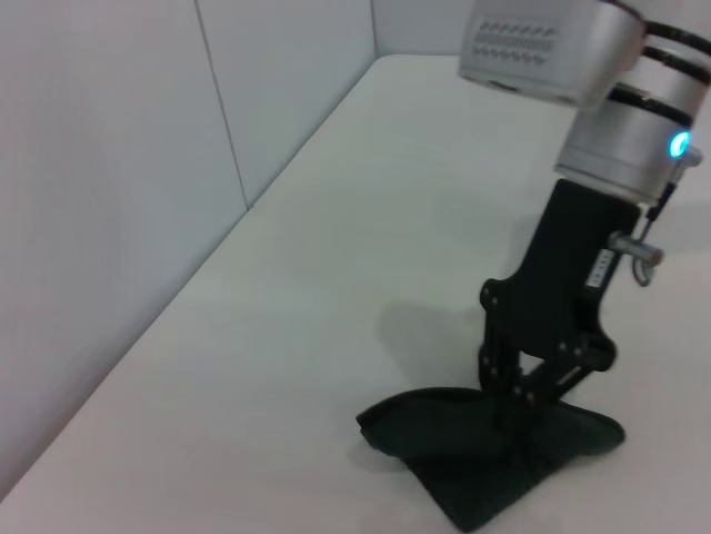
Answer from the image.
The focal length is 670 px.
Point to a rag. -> column 478, row 474
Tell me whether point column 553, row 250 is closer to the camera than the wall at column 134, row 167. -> yes
